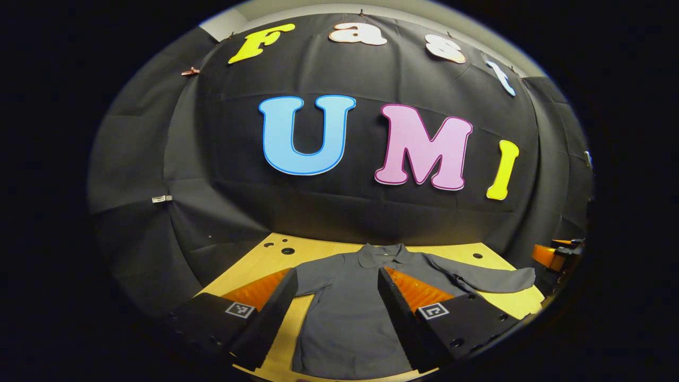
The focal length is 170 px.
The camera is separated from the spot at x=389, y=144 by 51.3 centimeters.
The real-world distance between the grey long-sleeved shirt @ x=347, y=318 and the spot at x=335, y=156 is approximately 53.4 centimeters.
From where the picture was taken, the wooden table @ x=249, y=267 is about 46.6 centimeters away.
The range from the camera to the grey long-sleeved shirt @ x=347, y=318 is 29.5 centimeters.
